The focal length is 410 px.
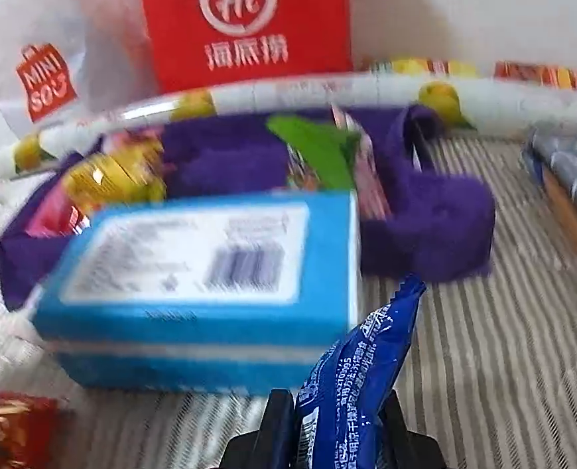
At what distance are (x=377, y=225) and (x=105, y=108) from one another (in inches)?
15.75

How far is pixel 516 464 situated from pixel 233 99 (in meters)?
0.392

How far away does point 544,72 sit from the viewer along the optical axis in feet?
1.397

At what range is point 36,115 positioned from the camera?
18.09 inches

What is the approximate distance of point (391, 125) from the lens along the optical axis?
0.350 m

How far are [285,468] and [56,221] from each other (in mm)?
278

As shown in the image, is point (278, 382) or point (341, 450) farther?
point (278, 382)

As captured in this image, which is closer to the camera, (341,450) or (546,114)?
(341,450)

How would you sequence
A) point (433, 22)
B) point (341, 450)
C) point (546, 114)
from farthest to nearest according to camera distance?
1. point (433, 22)
2. point (546, 114)
3. point (341, 450)

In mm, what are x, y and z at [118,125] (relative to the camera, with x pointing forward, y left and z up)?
(428, 194, 128)

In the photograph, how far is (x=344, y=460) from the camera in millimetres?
78

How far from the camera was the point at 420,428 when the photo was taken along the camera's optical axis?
15.6cm

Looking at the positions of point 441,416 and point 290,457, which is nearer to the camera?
point 290,457

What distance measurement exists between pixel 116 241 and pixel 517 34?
1.854ft

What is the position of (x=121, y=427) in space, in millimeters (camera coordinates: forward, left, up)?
(173, 85, -91)

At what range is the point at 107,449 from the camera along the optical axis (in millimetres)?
164

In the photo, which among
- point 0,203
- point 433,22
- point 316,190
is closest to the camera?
point 316,190

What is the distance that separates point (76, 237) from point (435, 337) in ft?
0.670

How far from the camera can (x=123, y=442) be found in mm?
166

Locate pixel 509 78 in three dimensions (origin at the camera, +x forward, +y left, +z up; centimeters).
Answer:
(44.3, -27.2, 21.1)

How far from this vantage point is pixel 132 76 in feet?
1.534

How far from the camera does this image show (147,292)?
0.164 m

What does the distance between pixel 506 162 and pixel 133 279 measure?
0.343m
